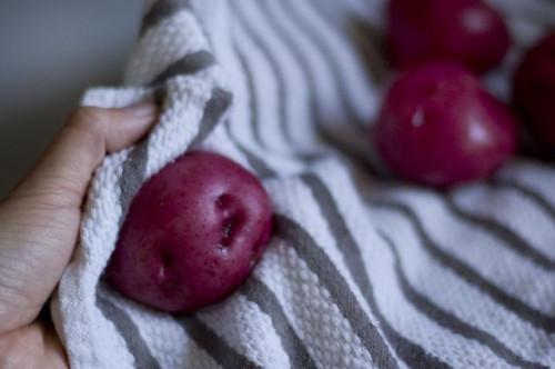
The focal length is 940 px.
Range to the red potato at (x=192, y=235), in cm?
34.0
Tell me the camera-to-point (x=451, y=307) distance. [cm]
37.6
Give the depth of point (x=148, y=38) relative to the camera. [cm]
38.5
